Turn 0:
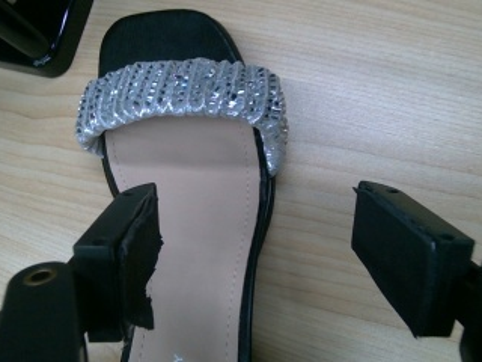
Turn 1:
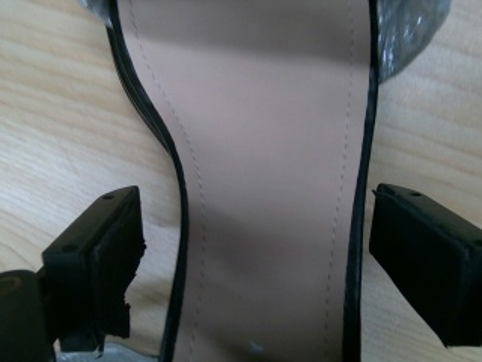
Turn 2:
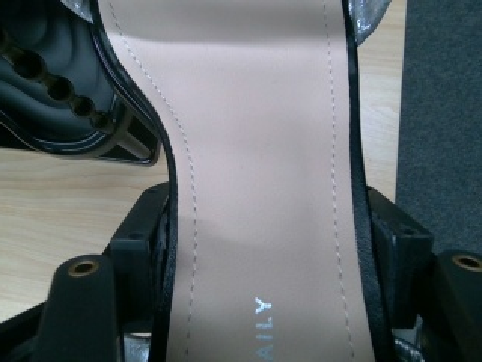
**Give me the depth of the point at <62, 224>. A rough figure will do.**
0.37 meters

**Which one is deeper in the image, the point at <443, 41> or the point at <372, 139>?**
the point at <443, 41>

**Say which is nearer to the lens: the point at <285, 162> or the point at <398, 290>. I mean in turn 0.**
the point at <398, 290>

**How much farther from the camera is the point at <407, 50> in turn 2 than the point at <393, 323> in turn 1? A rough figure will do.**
0.98 meters

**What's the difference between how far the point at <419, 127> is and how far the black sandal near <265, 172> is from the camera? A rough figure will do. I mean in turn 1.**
0.02 meters

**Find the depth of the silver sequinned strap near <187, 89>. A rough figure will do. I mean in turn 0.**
0.13 meters

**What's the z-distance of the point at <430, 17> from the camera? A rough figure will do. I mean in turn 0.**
0.17 meters

